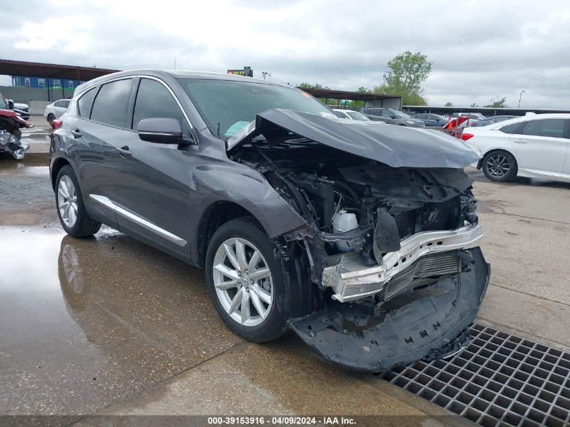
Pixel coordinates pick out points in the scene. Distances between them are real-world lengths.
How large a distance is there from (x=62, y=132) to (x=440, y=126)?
3062cm

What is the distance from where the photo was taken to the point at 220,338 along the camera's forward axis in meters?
3.13

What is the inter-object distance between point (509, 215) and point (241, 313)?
17.9 feet

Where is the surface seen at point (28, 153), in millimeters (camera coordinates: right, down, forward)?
(-7158, -1676, 12727)

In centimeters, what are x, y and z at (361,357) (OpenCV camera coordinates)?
(44, 83, 261)

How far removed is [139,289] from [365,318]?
205cm

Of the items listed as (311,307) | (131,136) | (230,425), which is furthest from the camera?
(131,136)

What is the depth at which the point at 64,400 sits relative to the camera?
2.41m

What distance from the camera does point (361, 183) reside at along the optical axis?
2803 mm

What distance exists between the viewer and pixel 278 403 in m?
2.47

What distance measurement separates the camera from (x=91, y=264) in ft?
14.4

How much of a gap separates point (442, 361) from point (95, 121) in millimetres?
3819

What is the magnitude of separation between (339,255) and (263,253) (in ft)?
1.63

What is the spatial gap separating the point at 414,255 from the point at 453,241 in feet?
1.41

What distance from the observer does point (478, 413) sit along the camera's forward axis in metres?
2.50

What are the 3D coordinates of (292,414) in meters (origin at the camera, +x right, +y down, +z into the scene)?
(0.04, 1.06, 2.39)

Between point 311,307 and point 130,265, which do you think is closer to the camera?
point 311,307

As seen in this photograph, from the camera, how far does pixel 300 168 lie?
302 centimetres

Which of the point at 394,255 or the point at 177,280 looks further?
the point at 177,280

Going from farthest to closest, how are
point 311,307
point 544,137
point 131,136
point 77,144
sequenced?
point 544,137, point 77,144, point 131,136, point 311,307

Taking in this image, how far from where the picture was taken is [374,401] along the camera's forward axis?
99.8 inches

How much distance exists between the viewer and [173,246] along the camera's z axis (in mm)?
3590

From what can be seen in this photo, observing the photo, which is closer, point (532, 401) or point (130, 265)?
point (532, 401)
